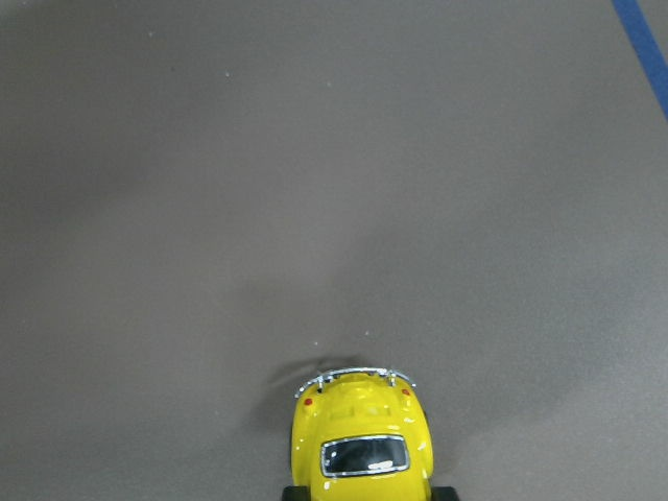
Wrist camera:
(1) is the spot at column 462, row 271 closer than 40 centimetres to the camera
True or false?
Solution: True
(2) what's the real distance the spot at column 447, row 344 to the spot at column 662, row 135
Round it.
Solution: Estimated: 12 centimetres.
(3) Camera-to-spot at column 25, row 104 range? Round it.
Solution: About 19 centimetres from the camera.
